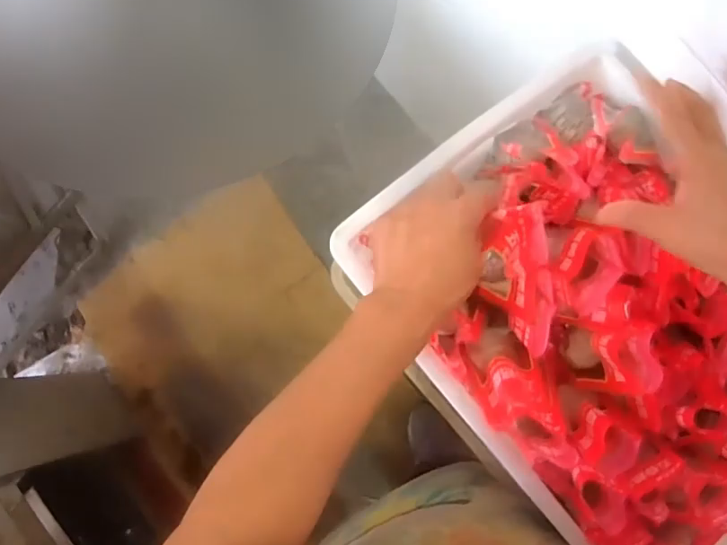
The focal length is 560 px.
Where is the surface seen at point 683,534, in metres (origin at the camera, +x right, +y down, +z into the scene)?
(0.294, 0.248, 0.414)

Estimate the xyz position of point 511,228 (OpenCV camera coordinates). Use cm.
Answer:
(11.0, -3.4, 40.5)

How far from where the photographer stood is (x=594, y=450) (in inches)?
15.52

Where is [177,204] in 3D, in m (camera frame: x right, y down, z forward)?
(-0.438, -0.159, 1.244)

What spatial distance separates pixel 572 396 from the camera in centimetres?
45.3

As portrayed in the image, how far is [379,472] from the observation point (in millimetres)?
1224

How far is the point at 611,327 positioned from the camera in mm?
404

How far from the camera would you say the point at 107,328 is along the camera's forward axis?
51.41 inches

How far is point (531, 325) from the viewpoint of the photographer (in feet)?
1.388

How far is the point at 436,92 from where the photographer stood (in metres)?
1.007

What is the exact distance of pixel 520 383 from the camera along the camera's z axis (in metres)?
0.411

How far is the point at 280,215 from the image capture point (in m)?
1.193
